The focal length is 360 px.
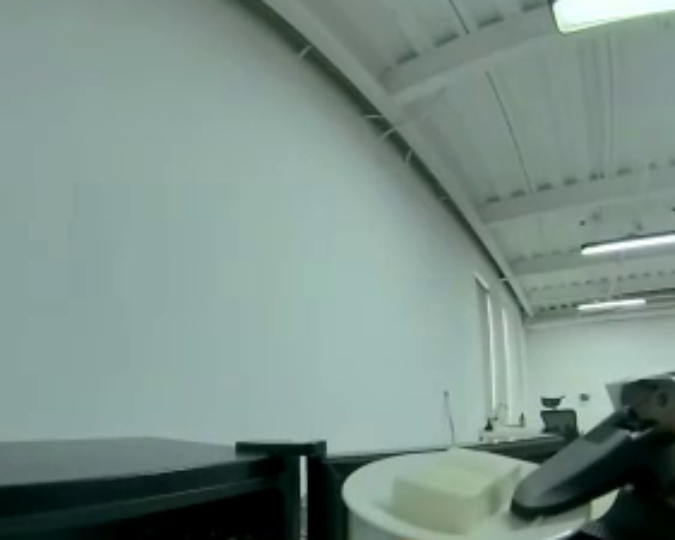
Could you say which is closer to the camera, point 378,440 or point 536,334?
point 378,440

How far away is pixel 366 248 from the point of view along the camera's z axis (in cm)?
178.2

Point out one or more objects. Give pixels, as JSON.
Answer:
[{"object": "plate", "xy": [373, 495]}]

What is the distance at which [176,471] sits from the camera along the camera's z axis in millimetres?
240

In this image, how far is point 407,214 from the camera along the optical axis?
2.316m

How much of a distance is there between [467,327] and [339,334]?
1766 mm

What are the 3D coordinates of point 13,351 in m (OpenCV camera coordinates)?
(-0.611, 0.121, 0.510)

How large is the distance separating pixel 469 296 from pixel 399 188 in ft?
4.042

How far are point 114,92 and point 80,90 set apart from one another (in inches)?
3.87

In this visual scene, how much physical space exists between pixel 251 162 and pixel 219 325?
609mm

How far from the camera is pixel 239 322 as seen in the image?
1019mm

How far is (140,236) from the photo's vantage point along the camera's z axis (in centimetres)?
83.4

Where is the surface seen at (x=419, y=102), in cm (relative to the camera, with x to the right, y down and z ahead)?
(51.5, -104.3, 230.1)

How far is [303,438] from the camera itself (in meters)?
1.118

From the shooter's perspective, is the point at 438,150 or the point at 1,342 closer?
the point at 1,342

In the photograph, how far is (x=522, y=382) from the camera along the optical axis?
436.6 cm

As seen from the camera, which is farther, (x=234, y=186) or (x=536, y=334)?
(x=536, y=334)

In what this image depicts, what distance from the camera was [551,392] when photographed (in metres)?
4.156
